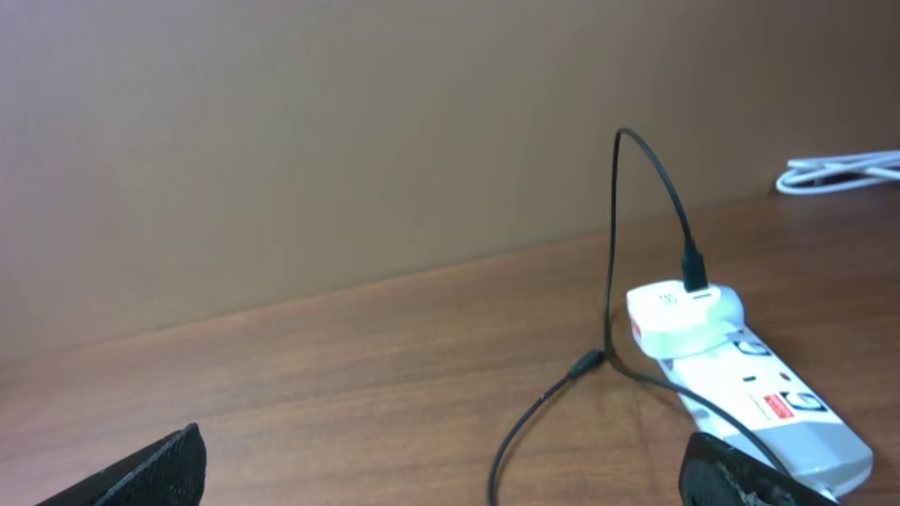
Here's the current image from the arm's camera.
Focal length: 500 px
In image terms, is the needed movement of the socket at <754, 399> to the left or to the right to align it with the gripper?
Left.
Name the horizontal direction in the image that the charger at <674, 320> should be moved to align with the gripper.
Left.
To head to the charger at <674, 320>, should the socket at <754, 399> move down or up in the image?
Up.
